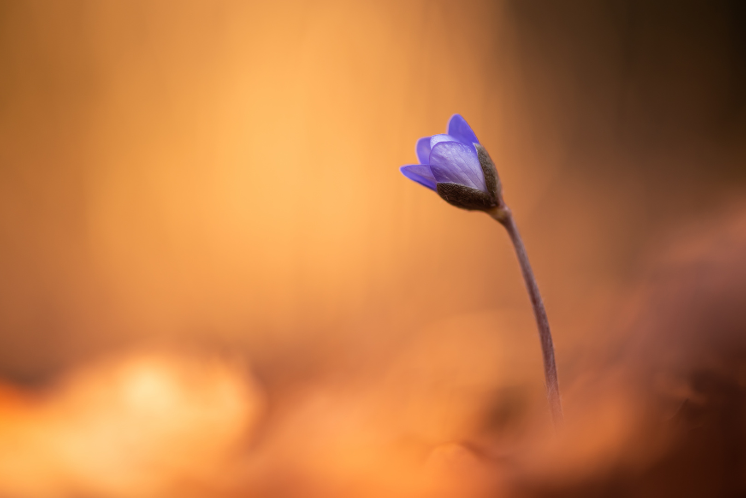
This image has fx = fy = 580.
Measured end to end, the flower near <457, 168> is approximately 1.5 cm.
